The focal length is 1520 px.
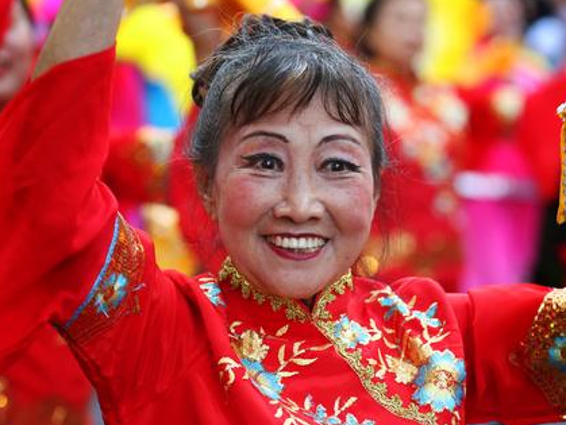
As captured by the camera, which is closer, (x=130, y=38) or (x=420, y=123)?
(x=420, y=123)

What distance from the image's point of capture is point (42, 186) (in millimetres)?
2035

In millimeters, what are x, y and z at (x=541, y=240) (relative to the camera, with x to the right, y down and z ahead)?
(1339, 147, 7863)

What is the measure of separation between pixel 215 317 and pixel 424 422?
13.7 inches

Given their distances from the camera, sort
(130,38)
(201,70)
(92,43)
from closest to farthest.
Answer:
(92,43) → (201,70) → (130,38)

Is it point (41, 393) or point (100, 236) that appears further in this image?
point (41, 393)

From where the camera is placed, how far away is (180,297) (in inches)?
89.5

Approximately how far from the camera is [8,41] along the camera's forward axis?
370 cm

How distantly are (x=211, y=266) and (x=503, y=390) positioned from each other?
20.8 inches

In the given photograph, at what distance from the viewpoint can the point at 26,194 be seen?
2044 mm

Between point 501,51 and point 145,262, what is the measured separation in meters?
7.20

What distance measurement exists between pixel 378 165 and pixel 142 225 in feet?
11.7

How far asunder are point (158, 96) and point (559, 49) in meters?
4.31

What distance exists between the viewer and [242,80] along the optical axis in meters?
2.30

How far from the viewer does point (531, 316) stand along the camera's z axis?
243 centimetres

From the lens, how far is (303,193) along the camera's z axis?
2.22 m

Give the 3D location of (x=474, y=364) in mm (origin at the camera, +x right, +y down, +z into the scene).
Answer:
(305, 242, 2412)

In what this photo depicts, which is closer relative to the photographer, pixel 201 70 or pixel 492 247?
pixel 201 70

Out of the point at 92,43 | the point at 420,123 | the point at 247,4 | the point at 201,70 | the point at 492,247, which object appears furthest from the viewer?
the point at 492,247

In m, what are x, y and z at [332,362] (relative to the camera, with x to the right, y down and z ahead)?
(0.07, 0.22, 2.26)

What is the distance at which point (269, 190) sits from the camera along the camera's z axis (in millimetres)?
2229

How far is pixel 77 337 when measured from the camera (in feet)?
7.05

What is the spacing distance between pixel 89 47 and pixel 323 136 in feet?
1.33
